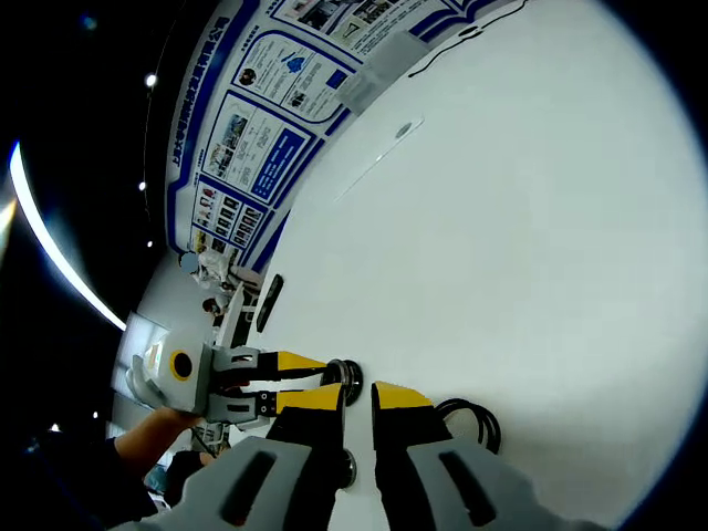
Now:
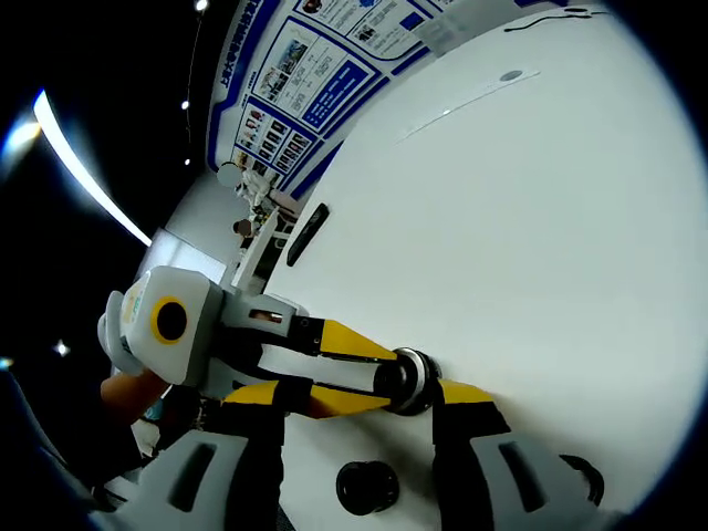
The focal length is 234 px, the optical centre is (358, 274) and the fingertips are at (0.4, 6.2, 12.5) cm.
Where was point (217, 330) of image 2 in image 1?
[212, 374]
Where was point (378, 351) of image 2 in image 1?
[314, 363]
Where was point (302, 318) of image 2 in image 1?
[264, 354]
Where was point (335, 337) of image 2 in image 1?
[286, 360]
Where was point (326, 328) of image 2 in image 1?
[280, 356]
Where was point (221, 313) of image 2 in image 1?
[213, 363]
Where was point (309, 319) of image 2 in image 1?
[268, 353]
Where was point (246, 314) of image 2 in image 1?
[229, 361]
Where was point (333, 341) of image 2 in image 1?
[285, 363]
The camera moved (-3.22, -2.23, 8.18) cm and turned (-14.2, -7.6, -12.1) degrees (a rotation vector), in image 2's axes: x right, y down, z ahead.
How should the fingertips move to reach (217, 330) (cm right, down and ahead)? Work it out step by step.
Same point in image 1: (212, 374)
Lens distortion: too large to triangulate
Depth by eye ≈ 14.3 cm
Right of the camera ≈ -10.1 cm
Down from the camera ≈ 4.0 cm
From the fingertips = (right, down, depth) - fingertips = (-10.1, 4.0, 14.3) - (0.4, 6.2, 12.5) = (-10.5, -2.2, 1.8) cm
Would the fingertips close on that exact spot? no
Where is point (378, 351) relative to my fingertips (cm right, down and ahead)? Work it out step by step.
Same point in image 1: (314, 363)
Lens distortion: too large to triangulate
Depth by eye ≈ 13.1 cm
Right of the camera ≈ 1.2 cm
Down from the camera ≈ 4.5 cm
From the fingertips = (right, down, depth) - fingertips = (1.2, 4.5, 13.1) - (0.4, 6.2, 12.5) = (0.8, -1.7, 0.6) cm
Would the fingertips close on that exact spot? maybe
